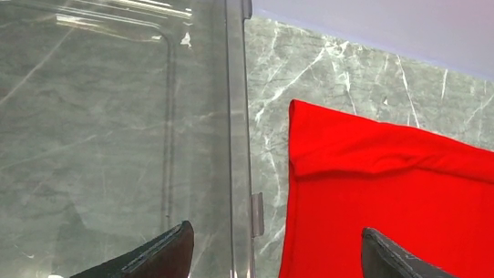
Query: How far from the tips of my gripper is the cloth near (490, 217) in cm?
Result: 43.8 centimeters.
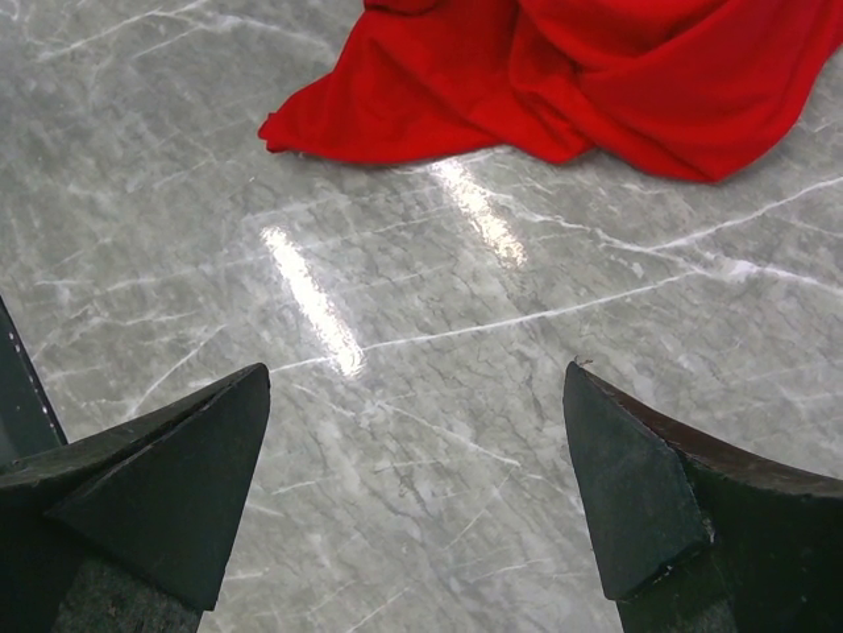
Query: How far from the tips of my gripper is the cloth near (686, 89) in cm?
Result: 21.0 centimeters.
